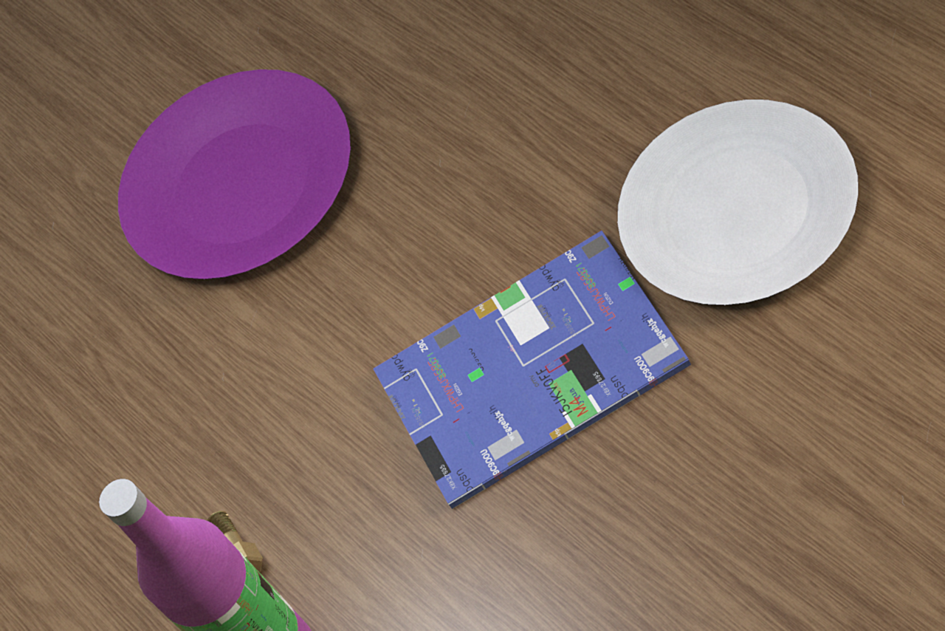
| lens-to-bottle at 195,570 distance | 169 centimetres |
| depth to the spot at 123,264 | 214 centimetres |
| the plate at 233,174 distance from viewpoint | 215 centimetres |
| the book at 529,369 to the bottle at 195,570 straight line | 38 centimetres |
| range to the book at 529,369 | 192 centimetres |
| the spot at 132,570 observed depth | 196 centimetres |
| the spot at 320,201 camera depth | 208 centimetres |
